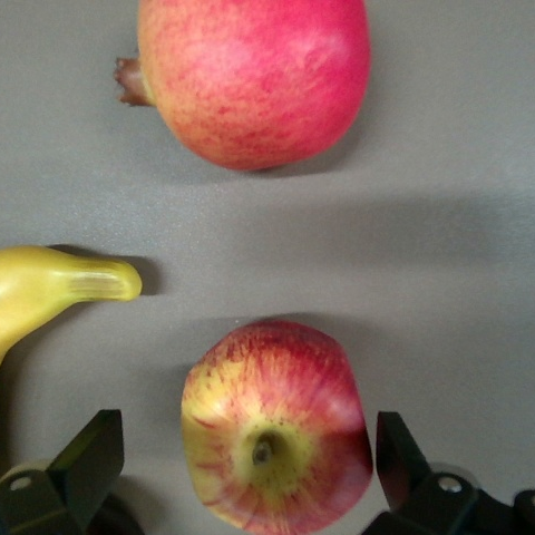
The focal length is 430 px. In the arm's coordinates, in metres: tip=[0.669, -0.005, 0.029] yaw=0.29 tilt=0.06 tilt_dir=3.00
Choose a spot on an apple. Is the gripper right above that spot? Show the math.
Apple: at (275, 443)
Spot straight below the gripper: (249, 435)
Error right in the picture ~ 0.012 m
Error up in the picture ~ 0.009 m
Picture right, in the arm's axes = (cos(yaw), sin(yaw)) = (cos(0.29), sin(0.29)) = (0.958, 0.286)
Picture up, in the arm's axes = (-sin(yaw), cos(yaw)) = (-0.286, 0.958)
Move = error right * picture right + error up * picture up = 0.012 * (0.958, 0.286) + 0.009 * (-0.286, 0.958) = (0.009, 0.012) m
Target = tip + move = (0.669, -0.005) + (0.009, 0.012) = (0.678, 0.007) m
Length of the move = sqrt(0.009**2 + 0.012**2) = 0.015 m
Lined up (within 0.02 m)? 0.015 < 0.02, so yes
